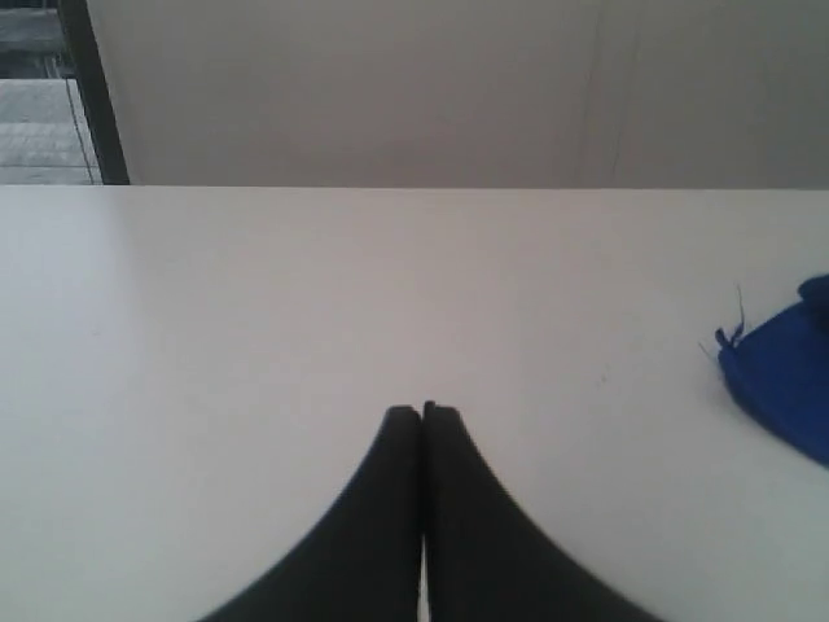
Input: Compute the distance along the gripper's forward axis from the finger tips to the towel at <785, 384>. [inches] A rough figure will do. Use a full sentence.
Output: Measured along the approach axis, the fingertips are short of the towel at <785, 384> by 11 inches.
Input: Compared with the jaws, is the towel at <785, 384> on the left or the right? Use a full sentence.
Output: To reach the towel at <785, 384>, the hand has to go right.
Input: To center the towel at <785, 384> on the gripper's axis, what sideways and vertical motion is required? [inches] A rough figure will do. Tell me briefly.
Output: You'd move 9 inches right and 5 inches down.
